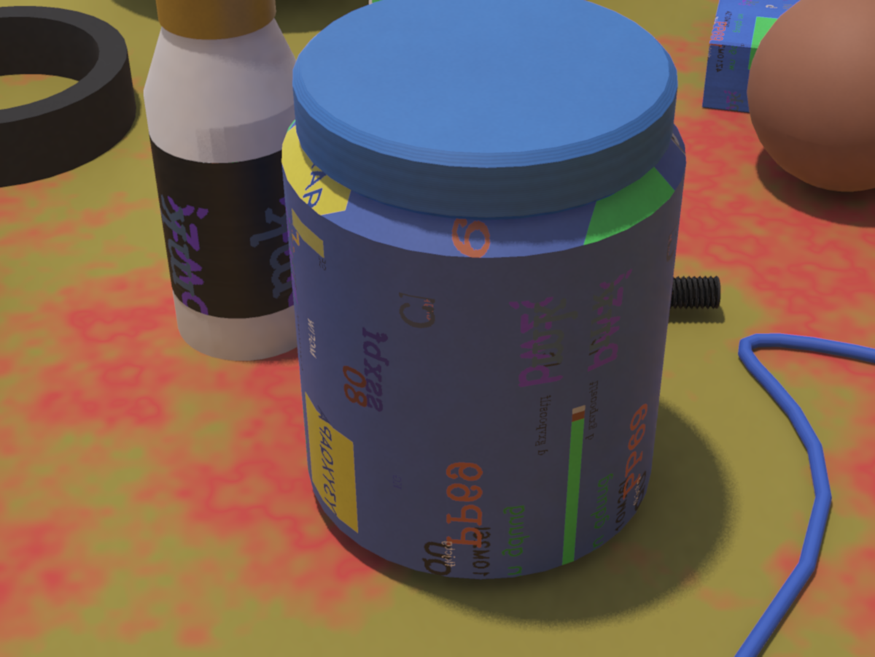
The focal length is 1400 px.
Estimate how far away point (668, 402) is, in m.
0.385
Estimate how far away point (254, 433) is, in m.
0.376
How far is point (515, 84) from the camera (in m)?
0.286
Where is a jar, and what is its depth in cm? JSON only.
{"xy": [482, 275], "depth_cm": 27.4}
